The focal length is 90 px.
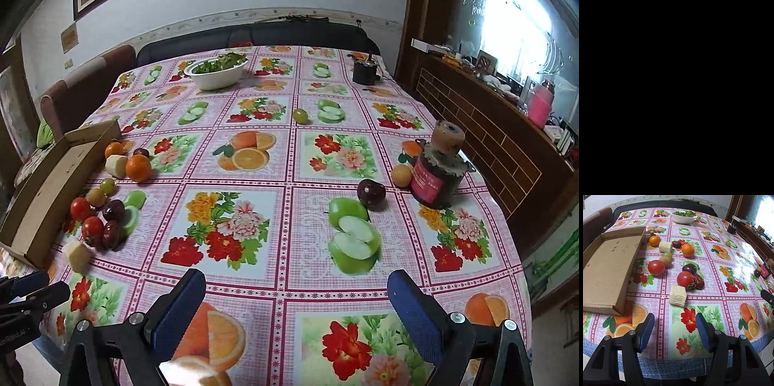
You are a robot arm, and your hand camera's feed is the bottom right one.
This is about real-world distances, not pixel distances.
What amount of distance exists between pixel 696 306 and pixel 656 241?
20.3 cm

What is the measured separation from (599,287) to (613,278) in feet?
0.130

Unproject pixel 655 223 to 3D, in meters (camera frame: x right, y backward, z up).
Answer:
(-0.108, -0.349, 0.334)

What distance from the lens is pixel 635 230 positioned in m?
0.248

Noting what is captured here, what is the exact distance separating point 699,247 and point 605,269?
28.0cm

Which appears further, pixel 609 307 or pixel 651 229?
pixel 651 229

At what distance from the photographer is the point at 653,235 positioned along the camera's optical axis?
0.228 metres

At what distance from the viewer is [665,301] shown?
15.4 centimetres

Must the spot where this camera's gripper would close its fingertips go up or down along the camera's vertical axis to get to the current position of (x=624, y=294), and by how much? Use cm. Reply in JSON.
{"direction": "up", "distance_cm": 2.9}

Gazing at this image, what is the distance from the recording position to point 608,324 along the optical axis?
0.110 m

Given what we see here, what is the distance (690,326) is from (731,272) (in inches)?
7.81

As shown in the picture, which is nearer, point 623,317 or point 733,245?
point 623,317

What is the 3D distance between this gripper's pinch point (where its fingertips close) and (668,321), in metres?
0.015

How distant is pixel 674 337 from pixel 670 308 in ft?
0.158

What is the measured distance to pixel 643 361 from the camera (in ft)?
0.300

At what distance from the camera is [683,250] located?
0.209m

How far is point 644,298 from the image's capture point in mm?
151

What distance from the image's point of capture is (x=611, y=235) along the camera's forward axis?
230 millimetres

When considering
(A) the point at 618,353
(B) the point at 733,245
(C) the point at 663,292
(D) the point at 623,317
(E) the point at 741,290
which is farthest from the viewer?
(B) the point at 733,245

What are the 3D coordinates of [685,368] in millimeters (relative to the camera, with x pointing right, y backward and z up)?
(12, -93, -110)

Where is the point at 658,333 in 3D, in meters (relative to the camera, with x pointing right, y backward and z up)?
(-0.028, -0.118, -0.063)

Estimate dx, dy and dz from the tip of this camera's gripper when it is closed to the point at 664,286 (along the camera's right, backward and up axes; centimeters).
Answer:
(-2.2, -4.0, 4.3)

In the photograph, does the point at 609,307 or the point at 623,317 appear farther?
the point at 623,317

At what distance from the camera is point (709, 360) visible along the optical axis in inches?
3.97

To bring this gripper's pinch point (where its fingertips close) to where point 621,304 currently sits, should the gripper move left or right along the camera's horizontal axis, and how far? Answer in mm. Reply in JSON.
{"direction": "left", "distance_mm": 81}

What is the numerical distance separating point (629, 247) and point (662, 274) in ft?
0.485

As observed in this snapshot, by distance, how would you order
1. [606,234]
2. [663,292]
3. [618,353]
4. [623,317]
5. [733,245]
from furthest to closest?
[733,245], [606,234], [663,292], [623,317], [618,353]
